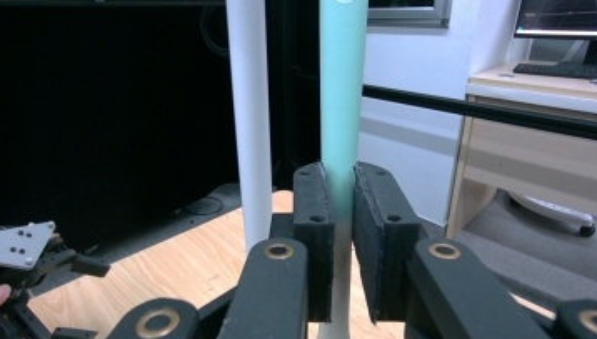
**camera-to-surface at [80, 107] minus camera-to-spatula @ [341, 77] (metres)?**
My estimate is 1.19 m.

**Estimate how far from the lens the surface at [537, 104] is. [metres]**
Approximately 1.17 m.

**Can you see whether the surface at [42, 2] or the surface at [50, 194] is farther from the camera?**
The surface at [50, 194] is farther.

